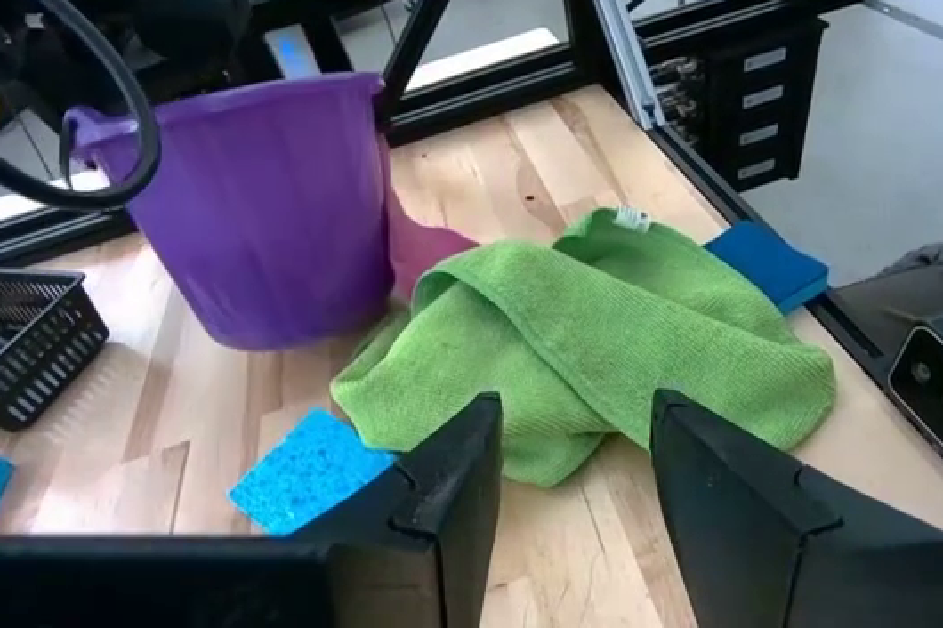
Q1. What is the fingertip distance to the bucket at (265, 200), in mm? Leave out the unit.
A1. 221

